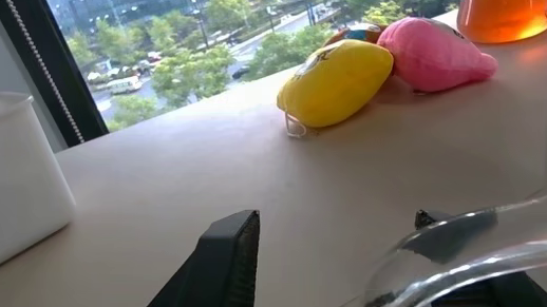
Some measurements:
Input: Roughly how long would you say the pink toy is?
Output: The maximum extent of the pink toy is roughly 8.2 centimeters.
